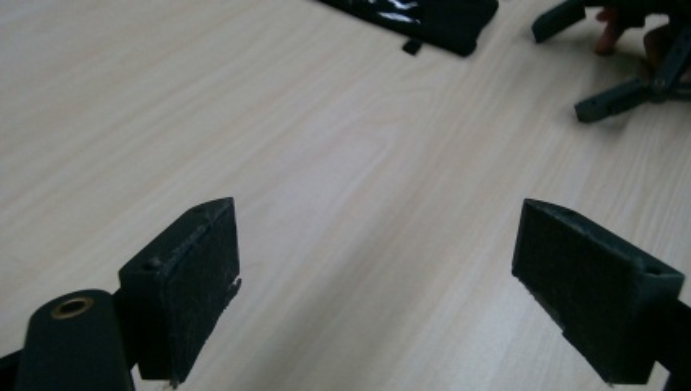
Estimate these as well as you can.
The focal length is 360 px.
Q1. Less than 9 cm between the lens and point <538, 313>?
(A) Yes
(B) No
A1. B

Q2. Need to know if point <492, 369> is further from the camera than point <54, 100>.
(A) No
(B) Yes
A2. A

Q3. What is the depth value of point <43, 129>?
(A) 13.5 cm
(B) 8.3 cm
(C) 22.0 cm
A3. C

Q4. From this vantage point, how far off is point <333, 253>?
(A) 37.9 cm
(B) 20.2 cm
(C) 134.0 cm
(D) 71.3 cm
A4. B

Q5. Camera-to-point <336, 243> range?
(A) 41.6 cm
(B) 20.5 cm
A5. B

